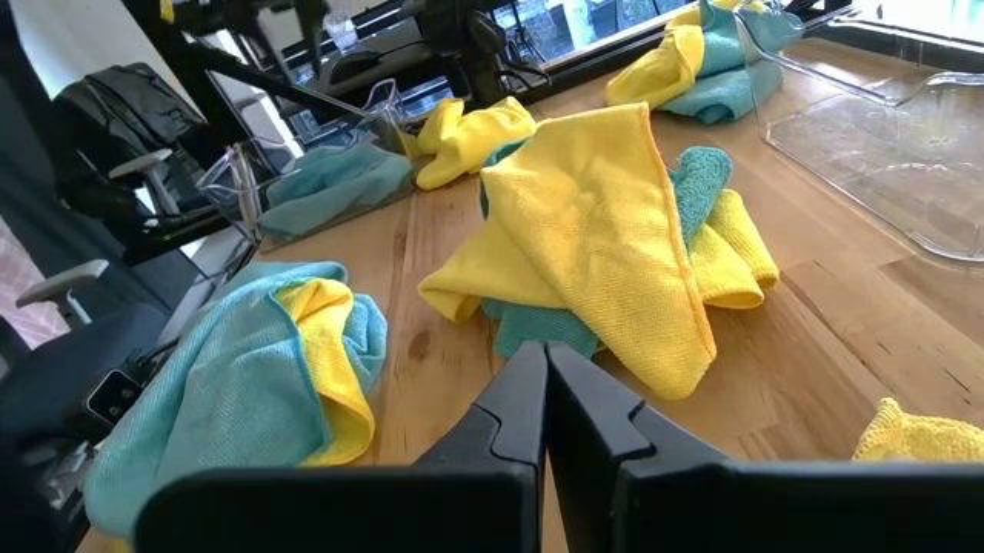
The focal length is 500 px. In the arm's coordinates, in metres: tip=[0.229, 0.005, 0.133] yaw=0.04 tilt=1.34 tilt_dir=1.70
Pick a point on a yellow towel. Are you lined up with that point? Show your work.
Yellow towel: at (575, 248)
Going straight down, the gripper lands: below the image
Offset right in the image ≈ 0.004 m
Offset up in the image ≈ 0.169 m
Image right, in the arm's axes = (cos(yaw), sin(yaw)) = (cos(0.04), sin(0.04)) = (0.999, 0.040)
Image up, in the arm's axes = (-sin(yaw), cos(yaw)) = (-0.040, 0.999)
Move = offset right × image right + offset up × image up = 0.004 × (0.999, 0.040) + 0.169 × (-0.040, 0.999) = (-0.003, 0.169) m
Target = tip + move = (0.229, 0.005) + (-0.003, 0.169) = (0.226, 0.174) m
Length of the move = √((-0.003)² + 0.169²) = 0.169 m
Lined up (within 0.02 m)? 0.169 ≥ 0.02, so no
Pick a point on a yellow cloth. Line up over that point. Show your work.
Yellow cloth: at (903, 437)
Going straight down, the gripper lands: below the image
Offset right in the image ≈ 0.105 m
Offset up in the image ≈ 0.041 m
Image right, in the arm's axes = (cos(yaw), sin(yaw)) = (cos(0.04), sin(0.04)) = (0.999, 0.040)
Image up, in the arm's axes = (-sin(yaw), cos(yaw)) = (-0.040, 0.999)
Move = offset right × image right + offset up × image up = 0.105 × (0.999, 0.040) + 0.041 × (-0.040, 0.999) = (0.103, 0.045) m
Target = tip + move = (0.229, 0.005) + (0.103, 0.045) = (0.332, 0.050) m
Length of the move = √(0.103² + 0.045²) = 0.112 m
Lined up to begin with (within 0.02 m)? 0.112 ≥ 0.02, so no
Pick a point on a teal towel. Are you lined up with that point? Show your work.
Teal towel: at (226, 409)
Going straight down, the gripper lands: below the image
Offset right in the image ≈ -0.212 m
Offset up in the image ≈ 0.112 m
Image right, in the arm's axes = (cos(yaw), sin(yaw)) = (cos(0.04), sin(0.04)) = (0.999, 0.040)
Image up, in the arm's axes = (-sin(yaw), cos(yaw)) = (-0.040, 0.999)
Move = offset right × image right + offset up × image up = -0.212 × (0.999, 0.040) + 0.112 × (-0.040, 0.999) = (-0.216, 0.103) m
Target = tip + move = (0.229, 0.005) + (-0.216, 0.103) = (0.013, 0.108) m
Length of the move = √((-0.216)² + 0.103²) = 0.239 m
Lined up (within 0.02 m)? 0.239 ≥ 0.02, so no
